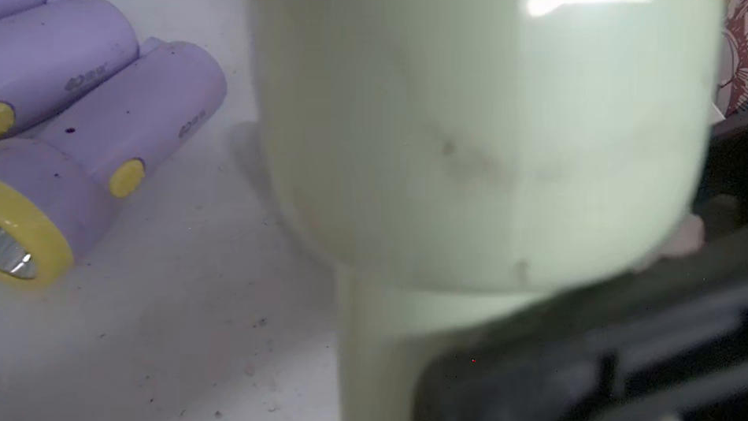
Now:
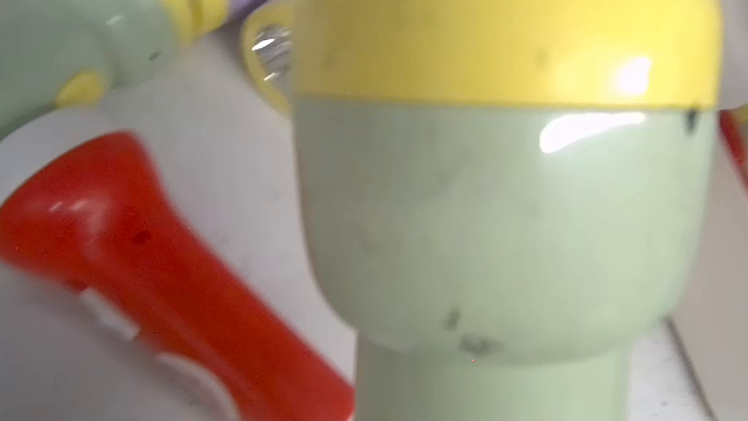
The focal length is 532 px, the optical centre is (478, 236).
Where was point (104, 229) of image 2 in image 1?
out of view
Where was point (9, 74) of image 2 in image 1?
out of view
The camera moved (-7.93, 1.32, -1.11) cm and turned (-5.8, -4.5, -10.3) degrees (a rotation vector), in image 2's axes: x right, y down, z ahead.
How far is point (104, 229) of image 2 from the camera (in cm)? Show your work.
In image 1: out of view, so can't triangulate
Depth by eye: about 14.3 cm
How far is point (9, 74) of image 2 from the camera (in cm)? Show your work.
In image 1: out of view, so can't triangulate
Depth by eye: about 14.9 cm
